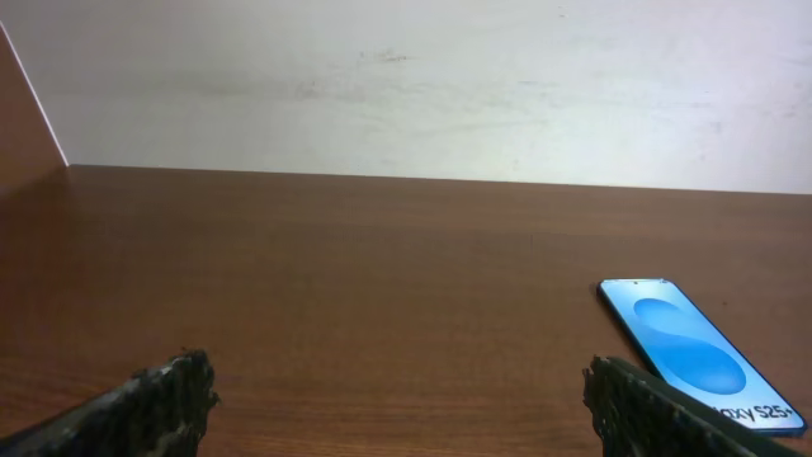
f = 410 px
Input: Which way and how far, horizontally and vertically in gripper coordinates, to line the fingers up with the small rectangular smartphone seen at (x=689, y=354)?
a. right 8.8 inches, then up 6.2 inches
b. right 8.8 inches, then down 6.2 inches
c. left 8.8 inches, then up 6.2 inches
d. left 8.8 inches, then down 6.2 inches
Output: b
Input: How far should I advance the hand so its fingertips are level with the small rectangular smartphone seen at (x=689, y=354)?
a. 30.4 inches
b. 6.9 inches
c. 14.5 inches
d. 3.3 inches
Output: b
